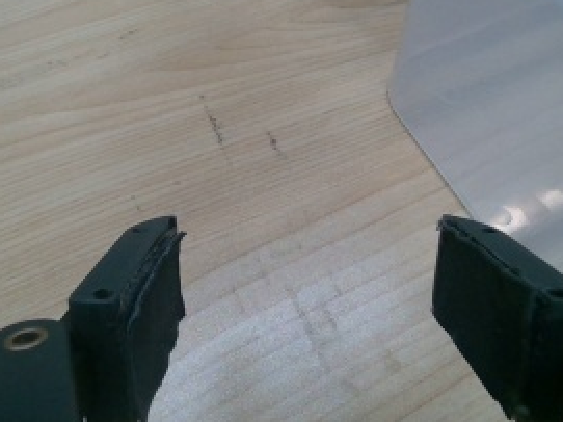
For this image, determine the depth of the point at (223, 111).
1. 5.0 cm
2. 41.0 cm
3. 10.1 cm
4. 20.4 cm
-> 4
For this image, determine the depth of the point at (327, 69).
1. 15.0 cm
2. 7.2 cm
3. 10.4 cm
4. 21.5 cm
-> 4
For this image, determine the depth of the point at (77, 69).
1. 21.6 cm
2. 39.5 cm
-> 1
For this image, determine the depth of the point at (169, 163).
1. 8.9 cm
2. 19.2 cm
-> 2
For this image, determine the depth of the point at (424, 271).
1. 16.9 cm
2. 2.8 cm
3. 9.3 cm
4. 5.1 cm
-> 1
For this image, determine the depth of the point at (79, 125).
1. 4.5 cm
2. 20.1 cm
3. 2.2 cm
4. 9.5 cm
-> 2
